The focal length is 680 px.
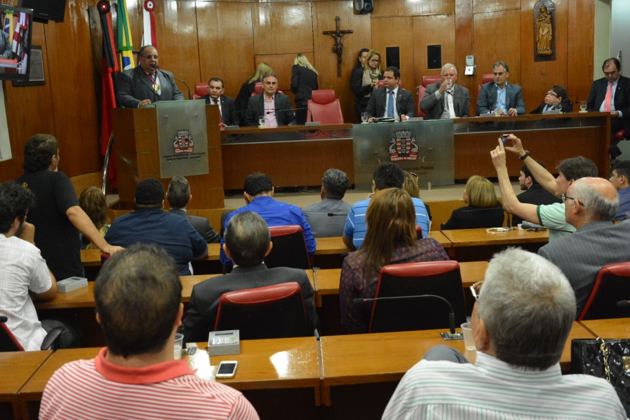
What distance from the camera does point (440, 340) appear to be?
7.57 ft

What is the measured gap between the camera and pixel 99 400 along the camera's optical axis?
1365mm

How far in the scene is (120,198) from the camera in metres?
7.06

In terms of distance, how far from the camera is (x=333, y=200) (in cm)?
454

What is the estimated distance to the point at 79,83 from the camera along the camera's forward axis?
314 inches

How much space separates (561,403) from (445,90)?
7.17 metres

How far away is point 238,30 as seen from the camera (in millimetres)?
10520

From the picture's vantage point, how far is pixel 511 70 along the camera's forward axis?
10674mm

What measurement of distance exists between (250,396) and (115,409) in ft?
3.33

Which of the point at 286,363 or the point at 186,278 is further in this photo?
the point at 186,278

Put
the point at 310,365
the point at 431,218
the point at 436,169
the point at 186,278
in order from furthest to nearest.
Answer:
the point at 436,169
the point at 431,218
the point at 186,278
the point at 310,365

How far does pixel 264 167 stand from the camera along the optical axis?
8248 mm

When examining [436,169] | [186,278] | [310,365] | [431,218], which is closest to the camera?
[310,365]

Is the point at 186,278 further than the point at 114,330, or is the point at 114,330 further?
the point at 186,278

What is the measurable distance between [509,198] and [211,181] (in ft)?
13.9

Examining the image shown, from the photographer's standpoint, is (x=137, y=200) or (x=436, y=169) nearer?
(x=137, y=200)

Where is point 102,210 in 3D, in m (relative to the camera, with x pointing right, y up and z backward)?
(-1.47, 0.00, -4.68)

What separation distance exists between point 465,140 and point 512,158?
24.0 inches

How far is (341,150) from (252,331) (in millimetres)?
5910

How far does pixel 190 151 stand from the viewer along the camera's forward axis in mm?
6829

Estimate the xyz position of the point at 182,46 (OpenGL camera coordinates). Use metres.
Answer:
(-1.96, 2.43, -10.07)

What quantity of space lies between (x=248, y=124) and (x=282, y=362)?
22.7ft

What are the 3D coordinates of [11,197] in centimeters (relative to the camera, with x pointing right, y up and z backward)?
(-130, 5, -289)
